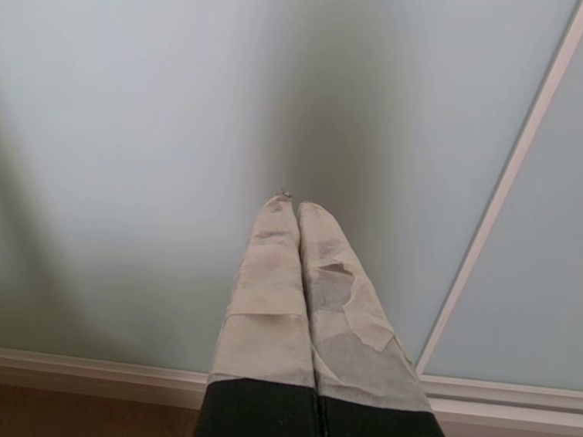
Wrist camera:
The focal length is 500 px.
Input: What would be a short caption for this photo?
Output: Taped gripper facing pale panels
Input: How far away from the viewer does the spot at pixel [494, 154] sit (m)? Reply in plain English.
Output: Somewhere near 0.455 m.
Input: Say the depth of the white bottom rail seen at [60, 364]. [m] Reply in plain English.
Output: 0.736 m, roughly.
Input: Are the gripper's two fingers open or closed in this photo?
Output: Closed
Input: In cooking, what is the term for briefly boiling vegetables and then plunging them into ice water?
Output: Blanching
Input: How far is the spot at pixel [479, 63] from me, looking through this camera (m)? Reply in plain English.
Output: The camera is 0.399 m from the spot at pixel [479, 63].
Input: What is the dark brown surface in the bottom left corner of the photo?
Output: The floor
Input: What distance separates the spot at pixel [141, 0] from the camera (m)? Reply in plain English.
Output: It's roughly 0.378 m from the lens.
